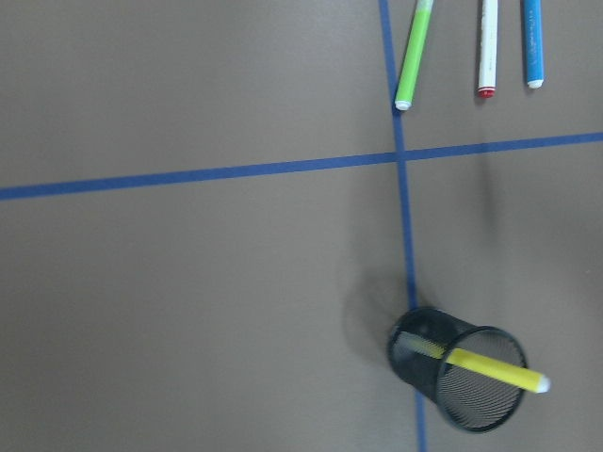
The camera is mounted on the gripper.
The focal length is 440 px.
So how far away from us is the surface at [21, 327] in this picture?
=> 36.1 centimetres.
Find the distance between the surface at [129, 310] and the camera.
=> 38.2 centimetres.
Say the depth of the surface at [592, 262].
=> 50.9 centimetres.
